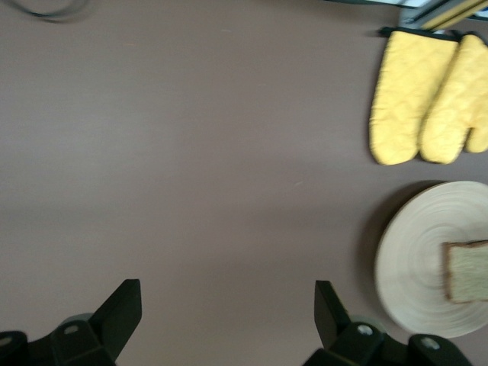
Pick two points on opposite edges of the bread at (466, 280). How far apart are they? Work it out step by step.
True span ≈ 12.7 cm
Edge pixels: (465, 242), (467, 302)
Apparent span = √((467 - 465)² + (302 - 242)²) = 60 px
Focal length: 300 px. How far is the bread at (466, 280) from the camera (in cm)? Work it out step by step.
Distance from the camera = focal length · true span / apparent span = 300 · 12.7 / 60 = 63.5 cm
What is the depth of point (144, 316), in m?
0.51
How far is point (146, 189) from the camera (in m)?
0.49
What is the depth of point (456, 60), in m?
0.51
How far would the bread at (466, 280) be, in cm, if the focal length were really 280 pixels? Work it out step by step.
Distance from the camera = focal length · true span / apparent span = 280 · 12.7 / 60 = 59.3 cm
